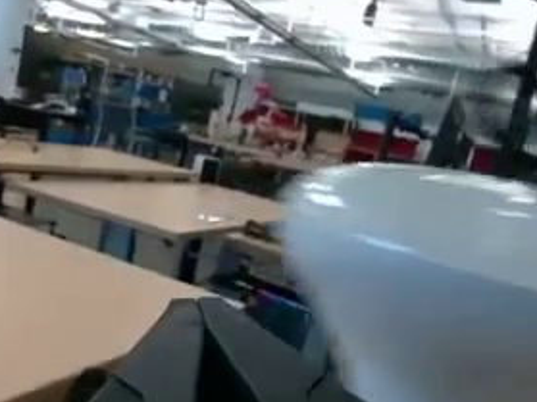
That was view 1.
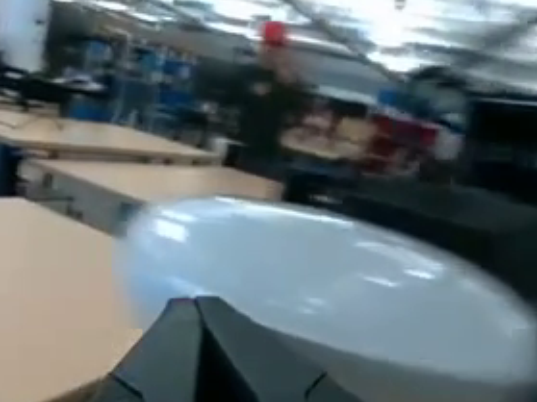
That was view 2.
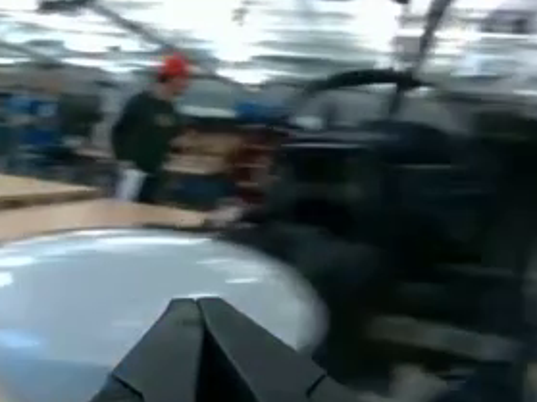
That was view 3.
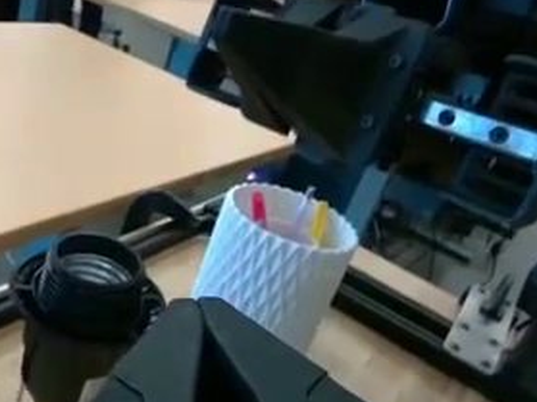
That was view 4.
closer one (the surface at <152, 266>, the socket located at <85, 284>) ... socket located at <85, 284>
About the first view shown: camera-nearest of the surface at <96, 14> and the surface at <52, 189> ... surface at <52, 189>
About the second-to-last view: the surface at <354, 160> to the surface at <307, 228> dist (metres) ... 0.04
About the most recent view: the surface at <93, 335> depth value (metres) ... 0.19
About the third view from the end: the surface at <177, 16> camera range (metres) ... 5.05
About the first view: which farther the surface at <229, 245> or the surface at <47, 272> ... surface at <229, 245>
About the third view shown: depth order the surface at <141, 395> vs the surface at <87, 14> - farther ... surface at <87, 14>
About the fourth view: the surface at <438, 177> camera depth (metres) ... 0.26
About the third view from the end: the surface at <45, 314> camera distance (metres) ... 0.87
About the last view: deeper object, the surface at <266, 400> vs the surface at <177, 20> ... surface at <177, 20>
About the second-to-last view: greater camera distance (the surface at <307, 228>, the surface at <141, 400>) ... surface at <307, 228>
